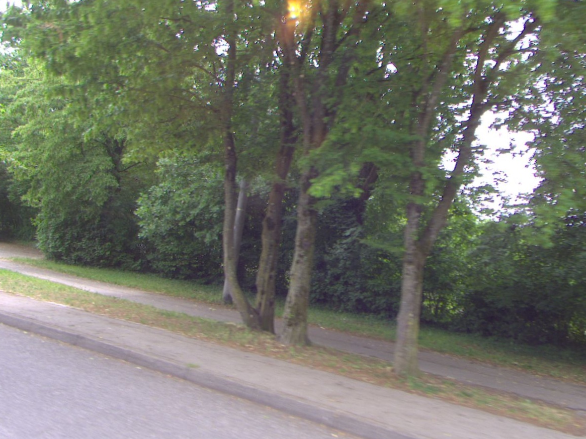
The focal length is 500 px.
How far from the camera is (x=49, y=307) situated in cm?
908

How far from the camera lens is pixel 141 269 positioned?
22551mm

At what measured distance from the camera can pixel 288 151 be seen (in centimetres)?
1032

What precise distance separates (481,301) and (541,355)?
2839mm

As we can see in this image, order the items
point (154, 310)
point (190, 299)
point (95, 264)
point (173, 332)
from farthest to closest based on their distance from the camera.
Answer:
point (95, 264) > point (190, 299) > point (154, 310) > point (173, 332)

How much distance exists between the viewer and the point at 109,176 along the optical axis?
19.9 m

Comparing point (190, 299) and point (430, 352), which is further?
point (190, 299)

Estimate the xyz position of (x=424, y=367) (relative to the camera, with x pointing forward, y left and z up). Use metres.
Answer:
(8.84, -2.42, -2.63)

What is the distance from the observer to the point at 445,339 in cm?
1340

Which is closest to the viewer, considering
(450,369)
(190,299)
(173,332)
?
(173,332)

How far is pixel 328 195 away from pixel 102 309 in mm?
5822

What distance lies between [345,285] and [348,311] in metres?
0.89

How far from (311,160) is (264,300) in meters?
3.52

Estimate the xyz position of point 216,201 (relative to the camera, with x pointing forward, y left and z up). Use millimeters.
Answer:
(16486, 2502, 557)

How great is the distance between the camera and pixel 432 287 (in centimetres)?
1520

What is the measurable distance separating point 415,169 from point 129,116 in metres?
6.05

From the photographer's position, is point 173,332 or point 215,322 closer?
point 173,332

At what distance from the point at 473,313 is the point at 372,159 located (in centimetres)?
965

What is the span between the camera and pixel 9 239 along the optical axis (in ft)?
137

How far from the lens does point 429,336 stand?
44.1ft

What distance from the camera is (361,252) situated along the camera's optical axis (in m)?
16.2

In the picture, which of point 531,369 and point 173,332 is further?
point 531,369

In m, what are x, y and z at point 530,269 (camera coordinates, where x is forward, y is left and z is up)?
(13.58, -6.70, -1.35)
